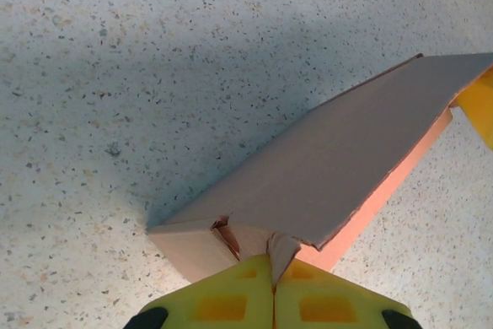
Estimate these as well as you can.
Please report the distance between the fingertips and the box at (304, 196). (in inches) 1.0 in
